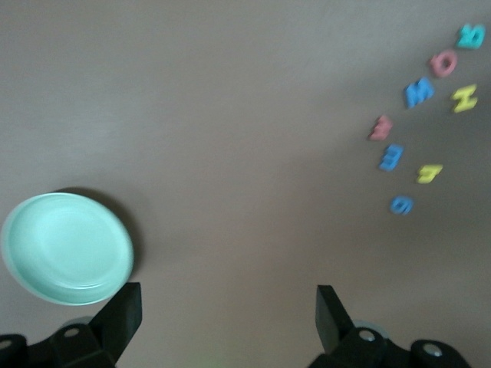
Determine the 3D coordinates of the blue letter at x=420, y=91 in the camera frame, defined as x right, y up, z backward, and express them in cm.
26.3, 14.7, -45.1
